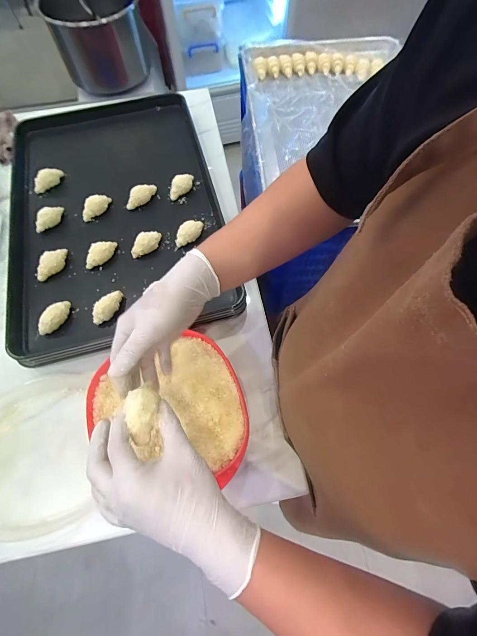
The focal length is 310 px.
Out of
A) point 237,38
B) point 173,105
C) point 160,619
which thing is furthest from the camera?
point 237,38

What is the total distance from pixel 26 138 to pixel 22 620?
1.57m

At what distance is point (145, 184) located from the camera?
64.4 cm

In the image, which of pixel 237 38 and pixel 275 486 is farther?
pixel 237 38

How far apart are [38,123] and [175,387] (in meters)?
0.77

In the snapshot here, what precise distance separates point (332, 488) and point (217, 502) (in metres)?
0.14

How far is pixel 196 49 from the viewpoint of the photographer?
172.0 cm

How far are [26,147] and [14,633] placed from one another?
62.06 inches

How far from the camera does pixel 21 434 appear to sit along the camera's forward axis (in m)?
0.50

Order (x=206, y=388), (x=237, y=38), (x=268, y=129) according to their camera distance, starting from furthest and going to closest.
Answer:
(x=237, y=38), (x=268, y=129), (x=206, y=388)

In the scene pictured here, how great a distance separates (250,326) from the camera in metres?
0.57

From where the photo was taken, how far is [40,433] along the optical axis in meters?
0.51

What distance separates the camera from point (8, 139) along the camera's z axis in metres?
0.76

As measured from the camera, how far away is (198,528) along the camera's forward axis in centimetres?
25.7

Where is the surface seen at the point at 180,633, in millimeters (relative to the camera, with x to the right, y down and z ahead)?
(-201, 1093, 1084)

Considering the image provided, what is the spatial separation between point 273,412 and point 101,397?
0.26m

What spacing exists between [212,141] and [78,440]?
73.4cm

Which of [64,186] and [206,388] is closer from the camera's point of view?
[206,388]

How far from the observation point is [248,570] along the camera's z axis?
24.8 cm

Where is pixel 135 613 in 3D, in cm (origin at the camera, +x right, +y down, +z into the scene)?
(-36.6, 104.5, 110.8)

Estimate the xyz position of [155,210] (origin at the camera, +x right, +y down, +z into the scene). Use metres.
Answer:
(-0.175, -0.226, 0.656)

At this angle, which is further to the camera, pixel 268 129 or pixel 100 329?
pixel 268 129

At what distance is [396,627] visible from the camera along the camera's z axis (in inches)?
9.50
